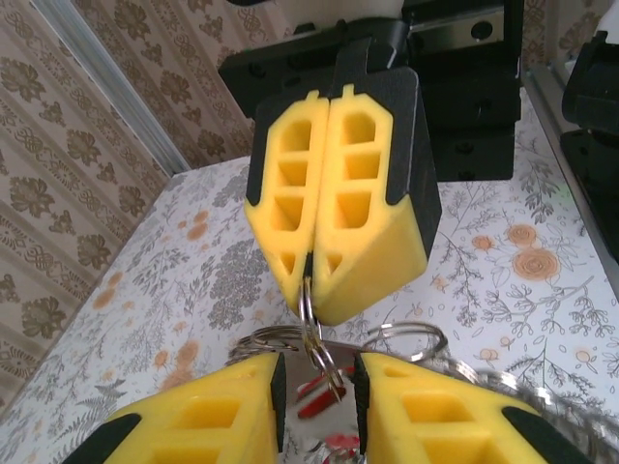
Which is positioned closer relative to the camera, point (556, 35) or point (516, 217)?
point (516, 217)

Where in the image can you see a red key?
(318, 404)

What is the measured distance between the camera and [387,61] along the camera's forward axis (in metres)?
0.109

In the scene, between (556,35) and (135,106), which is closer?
(556,35)

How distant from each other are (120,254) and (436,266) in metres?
0.561

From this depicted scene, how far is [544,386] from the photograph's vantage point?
0.288m

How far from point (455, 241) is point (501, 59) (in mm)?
322

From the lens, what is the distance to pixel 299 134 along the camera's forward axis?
11.8 cm

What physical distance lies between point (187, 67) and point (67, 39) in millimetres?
218

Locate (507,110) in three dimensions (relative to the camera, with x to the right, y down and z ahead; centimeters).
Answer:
(6.6, -4.1, 12.7)

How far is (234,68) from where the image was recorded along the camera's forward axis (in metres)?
0.137

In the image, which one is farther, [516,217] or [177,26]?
[177,26]

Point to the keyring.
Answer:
(308, 313)

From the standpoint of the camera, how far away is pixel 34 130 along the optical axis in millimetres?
622

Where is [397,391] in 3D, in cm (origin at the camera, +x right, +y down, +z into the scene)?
(1.6, 3.0, 7.0)

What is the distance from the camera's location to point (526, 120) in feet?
1.701

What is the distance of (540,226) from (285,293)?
379mm

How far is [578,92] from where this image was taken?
0.323m

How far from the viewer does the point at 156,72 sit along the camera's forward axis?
0.741 metres
